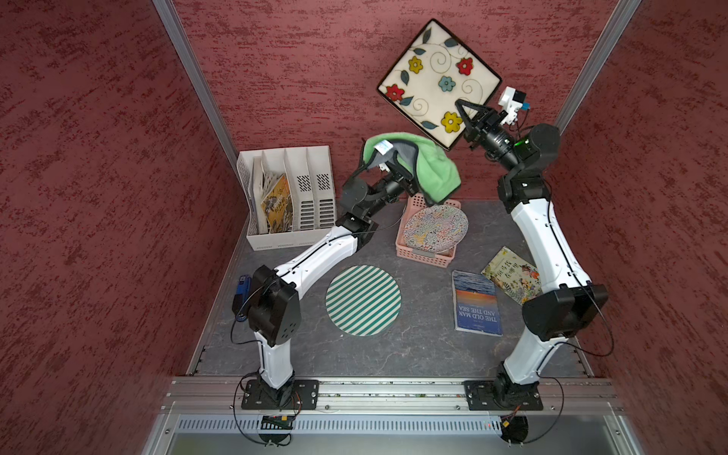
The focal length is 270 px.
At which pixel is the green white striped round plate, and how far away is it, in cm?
(361, 300), 92.8 cm
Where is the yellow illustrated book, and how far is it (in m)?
(278, 204), 1.004 m
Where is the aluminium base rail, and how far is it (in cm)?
(337, 398), 76.2 cm
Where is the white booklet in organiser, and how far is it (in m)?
(257, 182), 0.952 m
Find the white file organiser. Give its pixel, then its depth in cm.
(278, 188), 97.7 cm
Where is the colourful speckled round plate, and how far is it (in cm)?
(433, 228), 107.4 cm
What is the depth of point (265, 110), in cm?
94.7
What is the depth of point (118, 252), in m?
0.606
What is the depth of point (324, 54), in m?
0.805
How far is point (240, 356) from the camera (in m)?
0.816
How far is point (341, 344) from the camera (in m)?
0.841
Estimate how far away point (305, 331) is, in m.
0.868
